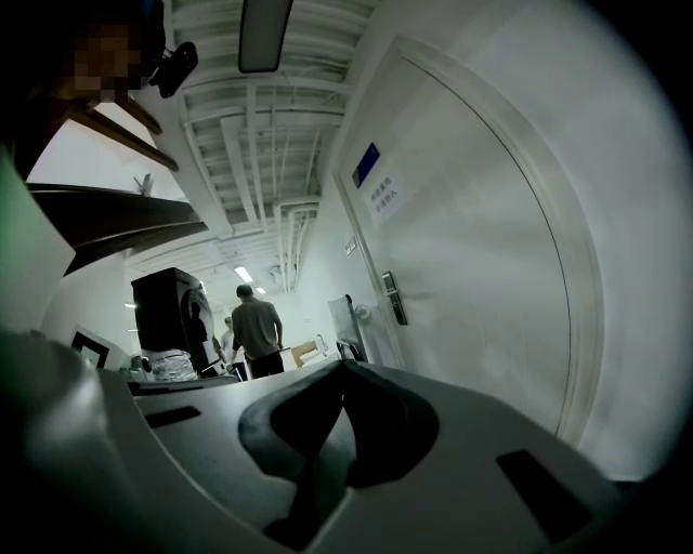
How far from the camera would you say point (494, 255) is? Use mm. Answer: Approx. 408 millimeters
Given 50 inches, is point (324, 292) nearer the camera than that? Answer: No
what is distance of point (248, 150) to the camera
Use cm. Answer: Approx. 98 centimeters
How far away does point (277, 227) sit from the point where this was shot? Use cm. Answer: Approx. 183 centimeters
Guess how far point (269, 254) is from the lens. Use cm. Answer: Approx. 274 centimeters
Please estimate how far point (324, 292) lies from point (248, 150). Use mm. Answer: Approx. 1858 millimeters
